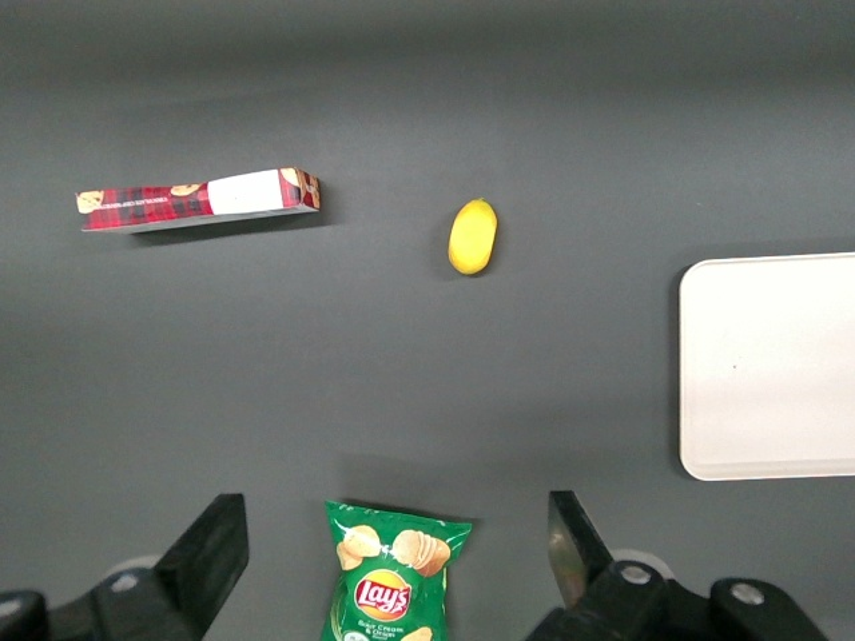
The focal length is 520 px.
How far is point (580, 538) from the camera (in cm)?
11.7
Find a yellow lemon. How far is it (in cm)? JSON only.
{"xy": [473, 230], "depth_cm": 57.0}
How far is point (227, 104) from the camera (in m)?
0.60
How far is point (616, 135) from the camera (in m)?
0.59
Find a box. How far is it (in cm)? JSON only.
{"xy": [274, 192], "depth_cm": 53.2}
